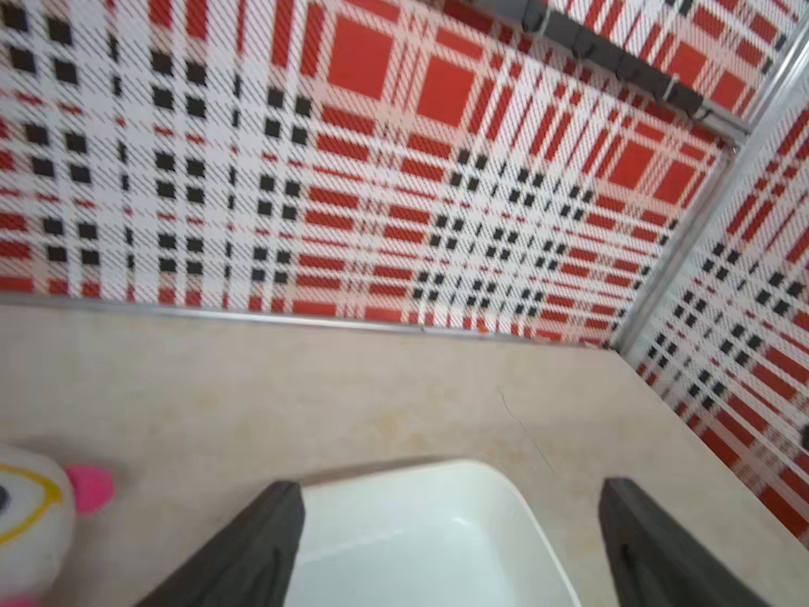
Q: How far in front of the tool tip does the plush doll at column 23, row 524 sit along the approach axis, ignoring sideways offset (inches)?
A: 2.6 in.
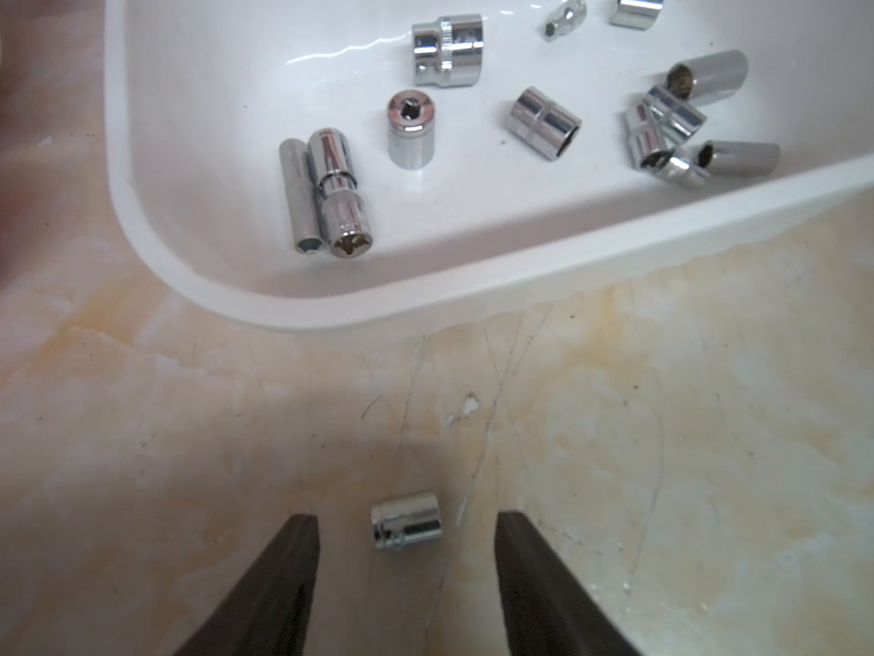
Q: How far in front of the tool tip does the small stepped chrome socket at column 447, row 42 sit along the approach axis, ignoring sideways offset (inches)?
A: 5.0 in.
